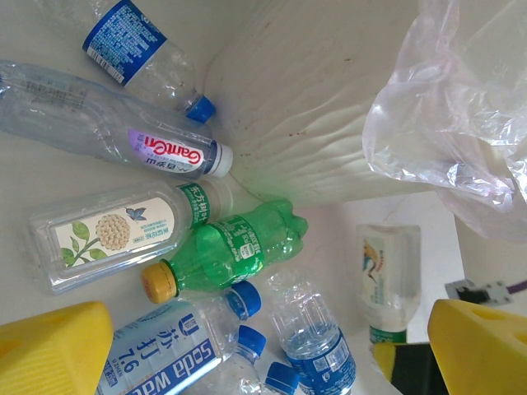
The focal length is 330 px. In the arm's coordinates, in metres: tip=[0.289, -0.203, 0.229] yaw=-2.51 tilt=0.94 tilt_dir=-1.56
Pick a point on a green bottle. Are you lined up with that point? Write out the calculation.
Green bottle: at (226, 251)
Spot straight below the gripper: (103, 297)
Gap right in the image ≈ 0.076 m
Gap up in the image ≈ 0.036 m
Image right, in the arm's axes = (cos(yaw), sin(yaw)) = (cos(-2.51), sin(-2.51)) = (-0.807, -0.590)
Image up, in the arm's axes = (-sin(yaw), cos(yaw)) = (0.590, -0.807)
Move = gap right × image right + gap up × image up = 0.076 × (-0.807, -0.590) + 0.036 × (0.590, -0.807) = (-0.040, -0.074) m
Goal = tip + move = (0.289, -0.203) + (-0.040, -0.074) = (0.249, -0.277) m
Length of the move = √((-0.040)² + (-0.074)²) = 0.084 m
Lined up (within 0.02 m)? 0.084 ≥ 0.02, so no
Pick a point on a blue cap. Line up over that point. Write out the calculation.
Blue cap: at (203, 109)
Spot straight below the gripper: (103, 297)
Gap right in the image ≈ 0.060 m
Gap up in the image ≈ 0.168 m
Image right, in the arm's axes = (cos(yaw), sin(yaw)) = (cos(-2.51), sin(-2.51)) = (-0.807, -0.590)
Image up, in the arm's axes = (-sin(yaw), cos(yaw)) = (0.590, -0.807)
Move = gap right × image right + gap up × image up = 0.060 × (-0.807, -0.590) + 0.168 × (0.590, -0.807) = (0.051, -0.171) m
Goal = tip + move = (0.289, -0.203) + (0.051, -0.171) = (0.340, -0.374) m
Length of the move = √(0.051² + (-0.171)²) = 0.178 m
Lined up already (within 0.02 m)? 0.178 ≥ 0.02, so no
